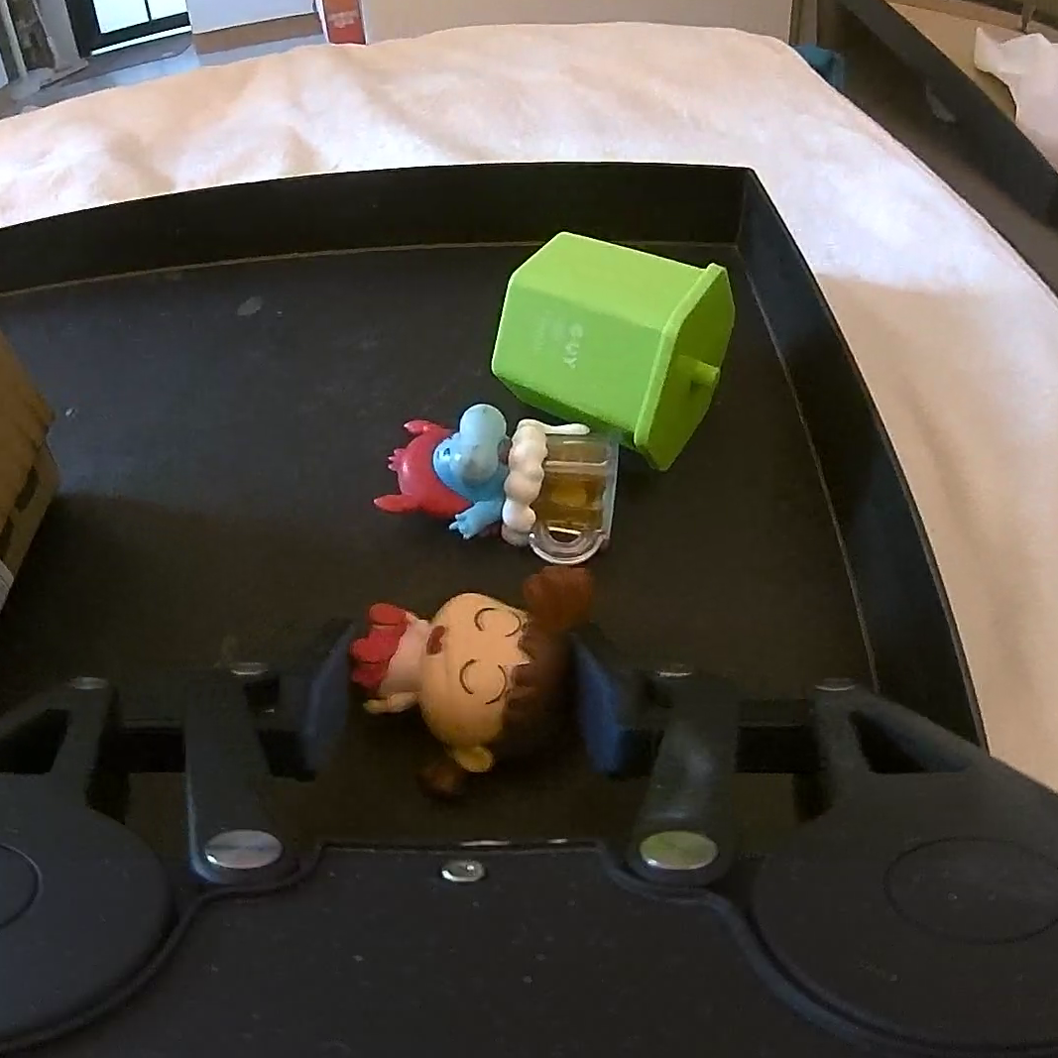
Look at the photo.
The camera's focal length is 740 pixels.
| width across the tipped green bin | 5.9 cm |
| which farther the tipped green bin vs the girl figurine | the tipped green bin |
